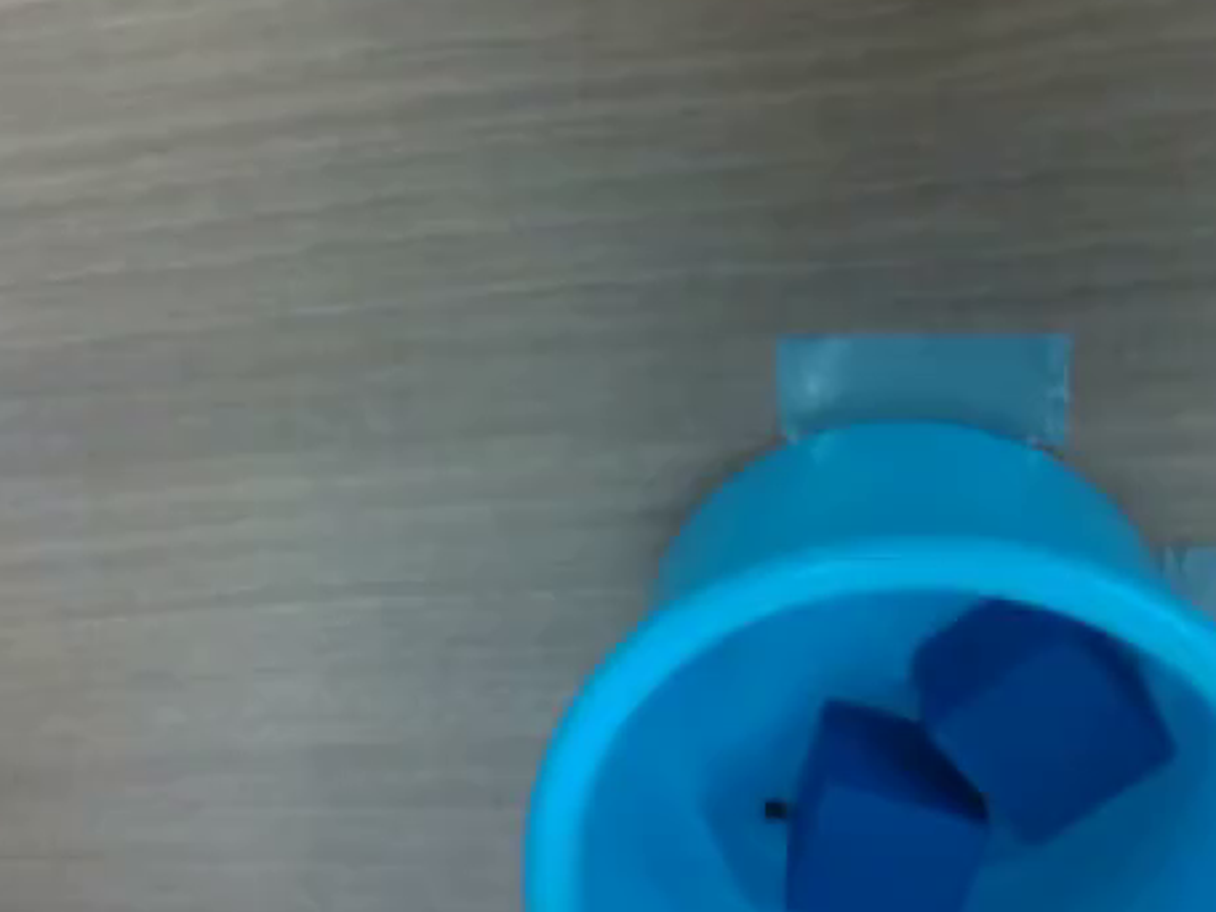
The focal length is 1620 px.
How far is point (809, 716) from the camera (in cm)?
27.3
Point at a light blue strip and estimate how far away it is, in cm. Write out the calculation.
Location: (988, 382)
Opposite edges: (780, 389), (1068, 389)
Size in pixels = 1068 - 780 = 288 px
Real size ≈ 4.4 cm
Depth = focal length · real size / size in pixels = 1620 · 4.4 / 288 = 24.8 cm
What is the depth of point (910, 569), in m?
0.19
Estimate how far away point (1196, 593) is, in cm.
25.9
